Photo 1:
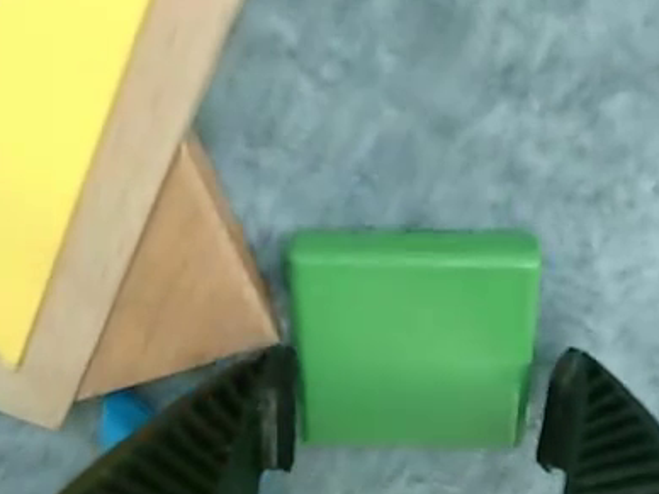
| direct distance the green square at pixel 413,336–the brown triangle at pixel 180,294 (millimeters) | 34 |
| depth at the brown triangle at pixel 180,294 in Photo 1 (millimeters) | 112 |
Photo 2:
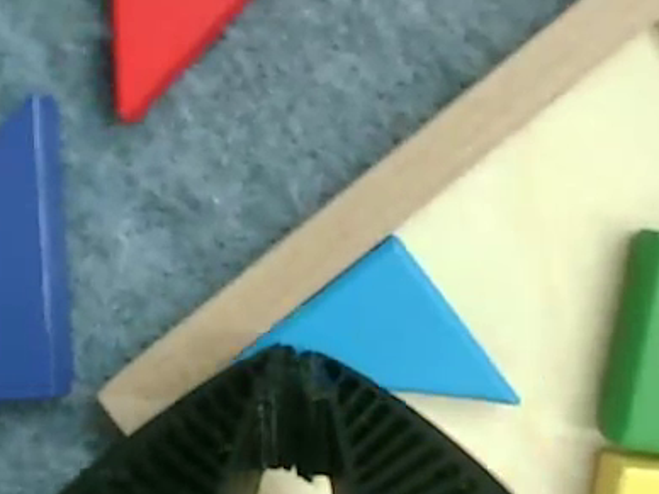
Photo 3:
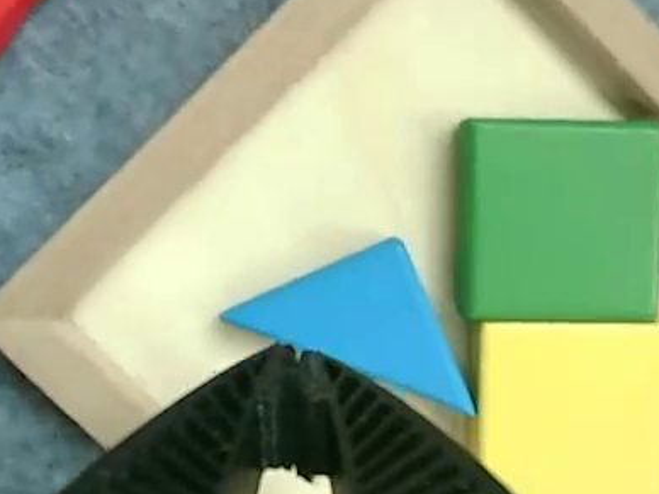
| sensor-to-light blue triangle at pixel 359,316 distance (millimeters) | 135 |
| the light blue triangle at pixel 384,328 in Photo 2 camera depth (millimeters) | 124 |
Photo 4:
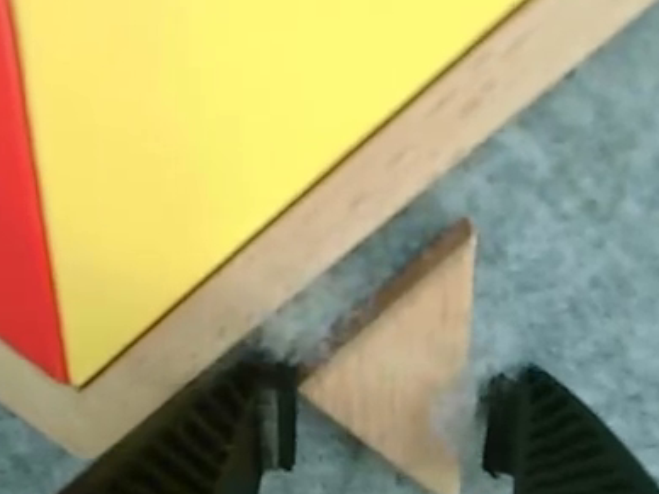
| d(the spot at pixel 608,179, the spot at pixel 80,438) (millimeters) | 86 |
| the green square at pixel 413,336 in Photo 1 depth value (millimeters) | 112 |
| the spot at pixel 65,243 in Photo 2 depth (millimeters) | 128 |
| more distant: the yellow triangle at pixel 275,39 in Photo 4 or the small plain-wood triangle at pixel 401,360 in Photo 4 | small plain-wood triangle |
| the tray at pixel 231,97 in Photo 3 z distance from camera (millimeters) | 131 |
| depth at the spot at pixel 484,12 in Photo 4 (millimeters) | 86 |
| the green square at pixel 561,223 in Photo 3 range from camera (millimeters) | 133 |
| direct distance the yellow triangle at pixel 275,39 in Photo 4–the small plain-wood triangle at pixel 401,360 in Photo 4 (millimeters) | 51 |
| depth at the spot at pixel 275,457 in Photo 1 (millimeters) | 111 |
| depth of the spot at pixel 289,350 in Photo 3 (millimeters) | 117 |
